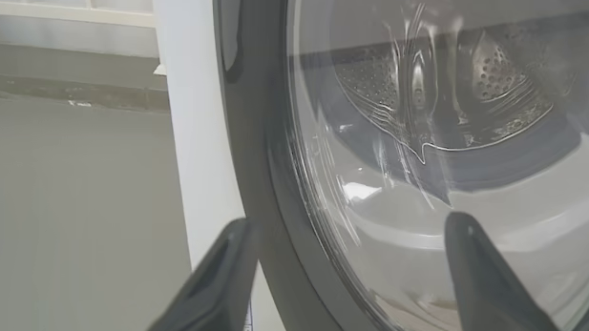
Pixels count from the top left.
**Does the camera see the spot at pixel (63, 163) from a shorter distance than the spot at pixel (36, 51)?**
Yes.

**What depth does the camera see the spot at pixel (138, 21) at? Use millimeters. Number only.**
1256

**The spot at pixel (66, 103) is how far from the camera? Use millimeters. Number only.**
1370

**Could you check if the spot at pixel (195, 106) is closer to the camera than 800 mm?**
Yes.

**Which sits in front relative to the camera, the spot at pixel (171, 35) or the spot at pixel (85, 236)?**
spot at pixel (171, 35)

**Estimate the distance that separates the spot at pixel (85, 236) and the spot at pixel (171, 35). Use millimeters. Number only.**
567

